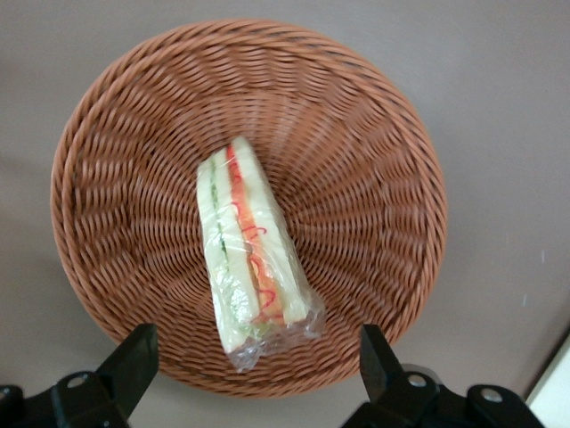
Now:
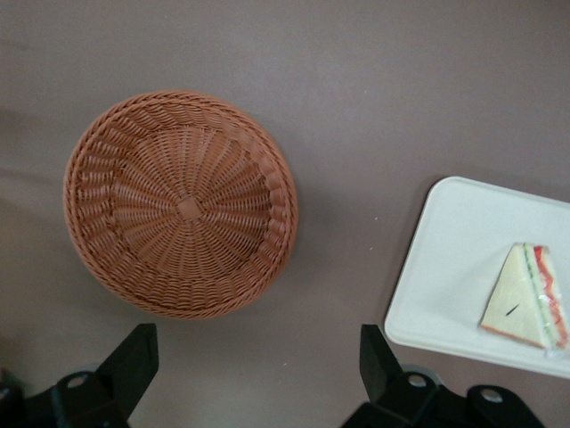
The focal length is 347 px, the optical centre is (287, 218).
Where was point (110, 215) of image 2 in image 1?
[127, 228]
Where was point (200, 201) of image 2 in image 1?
hidden
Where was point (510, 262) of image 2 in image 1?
out of view
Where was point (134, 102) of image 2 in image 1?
[179, 38]
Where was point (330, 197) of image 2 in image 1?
[479, 221]
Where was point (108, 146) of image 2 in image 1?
[127, 118]
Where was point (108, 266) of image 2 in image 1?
[121, 310]
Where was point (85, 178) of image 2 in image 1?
[87, 171]
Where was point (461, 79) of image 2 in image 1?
out of view
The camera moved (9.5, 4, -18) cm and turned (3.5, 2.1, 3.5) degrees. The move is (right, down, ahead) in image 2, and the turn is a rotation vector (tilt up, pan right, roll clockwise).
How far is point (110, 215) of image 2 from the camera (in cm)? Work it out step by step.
In image 1: (127, 228)
Lens distortion: small
Without the rotation = (127, 228) rotated by (-3.5, -2.1, -3.5) degrees = (112, 260)
Disparity in y = 260 - 215 = 45 px
Pixels from centre = 260 - 218 = 42 px
Depth = (focal length * move down - pixels from centre * move ahead) / disparity = (347 * 4 - 42 * (-18)) / 45 = (1388 - (-756)) / 45 = 2144 / 45 = 47.6 cm
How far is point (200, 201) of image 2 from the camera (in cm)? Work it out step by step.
In image 1: hidden, so can't triangulate
Estimated depth ≈ 47.2 cm
